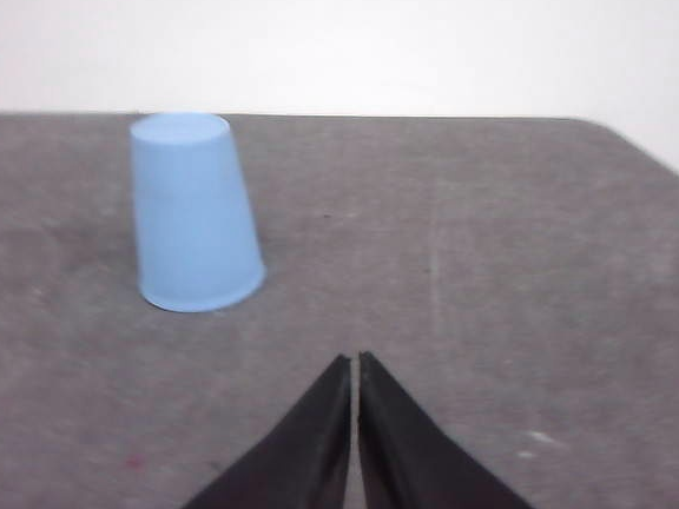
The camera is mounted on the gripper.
Query: How far does pixel [81, 125] lie from the point of view of this shot?
Result: 65.2 cm.
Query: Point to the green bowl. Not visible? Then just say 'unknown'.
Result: unknown
Query: At which pixel can you see the upside-down cup, and how far away, in cm? Not visible? Then just say 'unknown'.
Result: [193, 212], 32.0 cm
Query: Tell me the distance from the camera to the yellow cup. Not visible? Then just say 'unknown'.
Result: unknown
